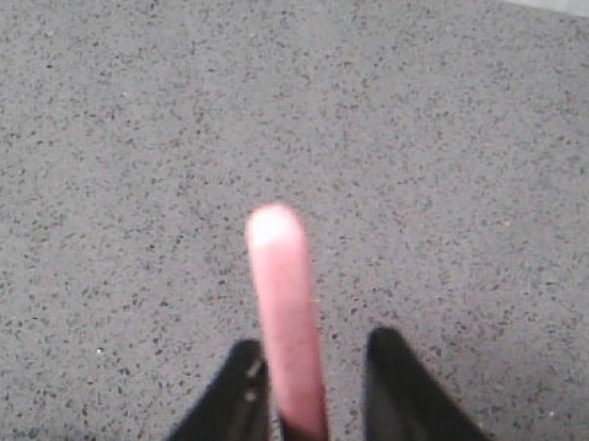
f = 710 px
the spot at pixel (380, 280) depth value (meters) = 0.311
the spot at pixel (16, 296) distance to camera (meters) = 0.314
estimated depth of the spot at pixel (570, 360) (meters) = 0.290
camera range to the spot at pixel (287, 431) (meters) = 0.101
